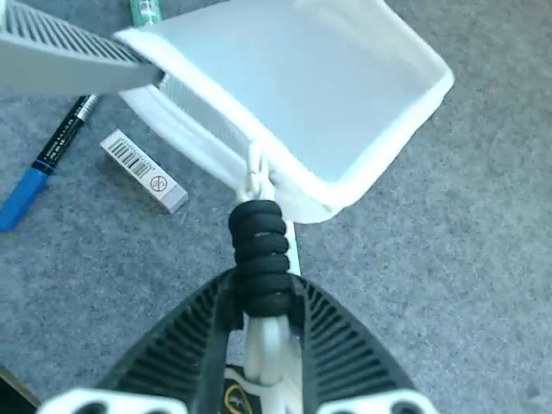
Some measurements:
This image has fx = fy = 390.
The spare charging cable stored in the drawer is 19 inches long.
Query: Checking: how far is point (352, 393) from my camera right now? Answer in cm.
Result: 7.9
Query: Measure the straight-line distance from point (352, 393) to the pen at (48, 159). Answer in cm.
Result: 22.9
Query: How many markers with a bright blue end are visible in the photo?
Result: One
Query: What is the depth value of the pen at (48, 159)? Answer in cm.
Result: 23.4
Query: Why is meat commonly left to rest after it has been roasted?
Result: Resting allows the juices to redistribute, so the meat stays moist when it is sliced.
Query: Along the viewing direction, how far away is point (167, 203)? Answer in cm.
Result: 23.5
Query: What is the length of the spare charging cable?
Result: 19 inches
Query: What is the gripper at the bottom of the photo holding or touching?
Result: The edge of a white fabric pouch
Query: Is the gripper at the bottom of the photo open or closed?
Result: Closed
